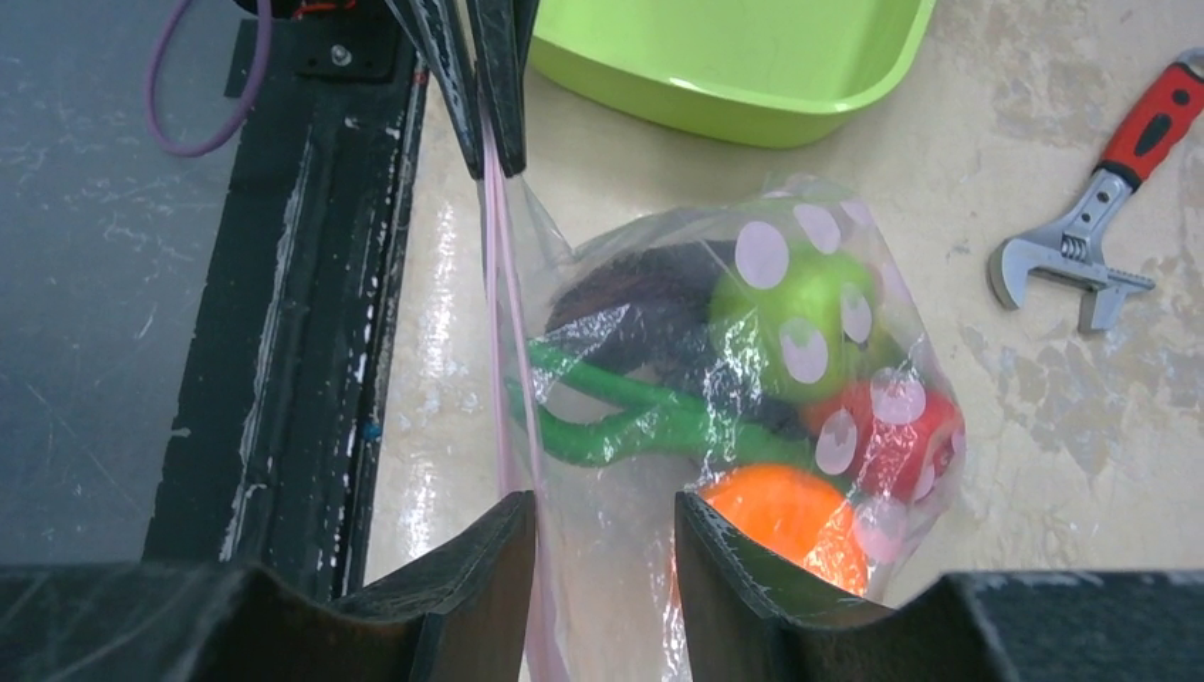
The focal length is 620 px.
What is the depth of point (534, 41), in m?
0.369
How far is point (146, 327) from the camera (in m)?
0.388
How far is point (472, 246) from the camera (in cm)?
41.0
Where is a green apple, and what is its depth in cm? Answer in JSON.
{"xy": [800, 340], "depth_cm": 23.6}
